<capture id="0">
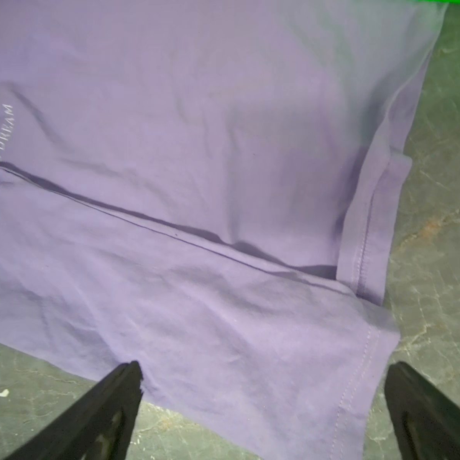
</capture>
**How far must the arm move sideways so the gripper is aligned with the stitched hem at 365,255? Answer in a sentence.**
Lining my fingers up with the stitched hem at 365,255 takes a sideways move of 83 mm right.

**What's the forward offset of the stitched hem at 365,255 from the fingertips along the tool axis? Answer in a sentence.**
Along where the gripper points, the separation between its tips and the stitched hem at 365,255 is 119 mm.

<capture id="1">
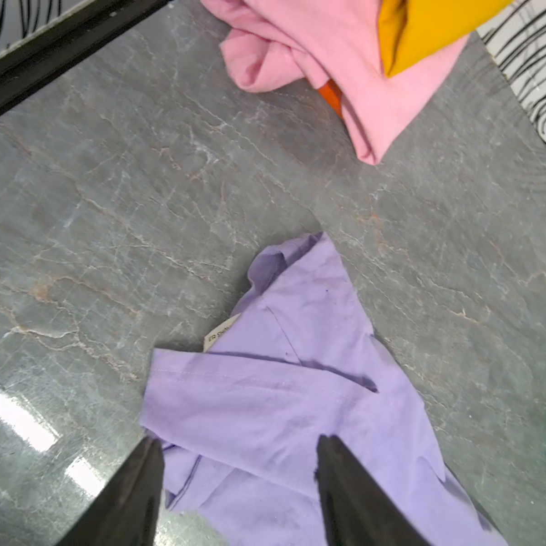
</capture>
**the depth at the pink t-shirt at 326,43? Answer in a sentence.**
The depth of the pink t-shirt at 326,43 is 236 mm.

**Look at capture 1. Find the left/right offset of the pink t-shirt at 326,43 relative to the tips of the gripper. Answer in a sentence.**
In the left-right direction, the pink t-shirt at 326,43 is displaced from the claw by 67 mm right.

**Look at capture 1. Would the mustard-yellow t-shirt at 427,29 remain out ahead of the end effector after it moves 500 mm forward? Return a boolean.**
false

